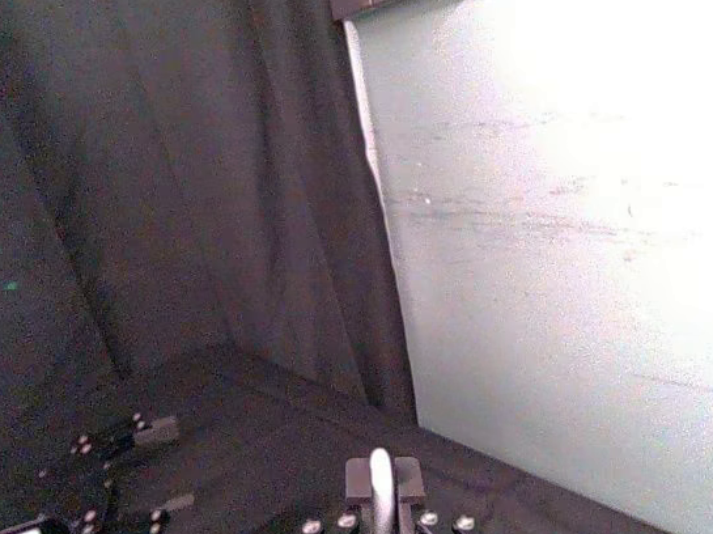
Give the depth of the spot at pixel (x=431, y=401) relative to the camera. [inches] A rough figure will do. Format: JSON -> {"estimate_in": 38}
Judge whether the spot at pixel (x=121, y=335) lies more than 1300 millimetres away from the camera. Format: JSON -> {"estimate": false}
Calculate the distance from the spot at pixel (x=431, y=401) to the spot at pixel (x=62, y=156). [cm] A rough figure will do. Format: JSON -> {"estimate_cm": 73}
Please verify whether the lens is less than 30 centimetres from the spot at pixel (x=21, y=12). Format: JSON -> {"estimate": false}
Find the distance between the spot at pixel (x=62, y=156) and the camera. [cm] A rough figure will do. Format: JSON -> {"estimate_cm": 70}
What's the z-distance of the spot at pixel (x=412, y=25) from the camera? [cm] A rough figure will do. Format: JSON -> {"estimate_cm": 74}
